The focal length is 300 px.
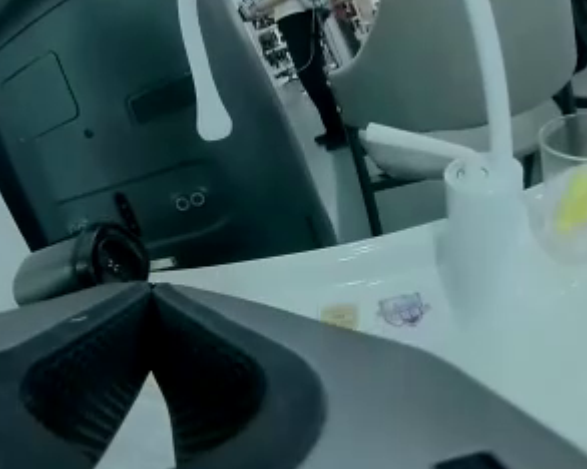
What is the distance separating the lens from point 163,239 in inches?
19.19

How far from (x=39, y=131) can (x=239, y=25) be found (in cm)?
40.1

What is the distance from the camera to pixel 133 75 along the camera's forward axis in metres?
0.345

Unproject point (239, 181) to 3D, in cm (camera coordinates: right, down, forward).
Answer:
(-7.9, -7.9, 46.1)

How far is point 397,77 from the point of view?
16.73 inches

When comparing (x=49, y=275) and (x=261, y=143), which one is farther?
(x=261, y=143)

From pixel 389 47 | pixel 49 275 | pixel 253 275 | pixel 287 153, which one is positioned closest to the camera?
pixel 49 275

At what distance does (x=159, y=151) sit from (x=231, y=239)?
0.185 meters

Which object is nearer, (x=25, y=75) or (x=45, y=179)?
(x=25, y=75)

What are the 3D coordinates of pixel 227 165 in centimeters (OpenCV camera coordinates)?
(-9.4, -10.0, 44.3)

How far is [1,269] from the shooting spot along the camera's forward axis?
37.7cm

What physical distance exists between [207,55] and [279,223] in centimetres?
29.3

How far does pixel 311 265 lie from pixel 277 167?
20.3 cm

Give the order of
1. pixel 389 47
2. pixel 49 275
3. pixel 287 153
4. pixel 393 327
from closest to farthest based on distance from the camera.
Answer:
pixel 49 275, pixel 393 327, pixel 389 47, pixel 287 153

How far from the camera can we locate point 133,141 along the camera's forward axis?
0.395 metres

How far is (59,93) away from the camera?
0.337 m

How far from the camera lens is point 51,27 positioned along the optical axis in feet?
0.919

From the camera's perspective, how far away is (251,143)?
1.454 ft

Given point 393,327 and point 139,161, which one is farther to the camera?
point 139,161

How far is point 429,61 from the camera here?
1.239 feet

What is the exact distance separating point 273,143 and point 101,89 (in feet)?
0.940

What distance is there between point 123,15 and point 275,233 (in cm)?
42.4

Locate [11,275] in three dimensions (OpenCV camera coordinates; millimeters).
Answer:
(-476, 116, 399)
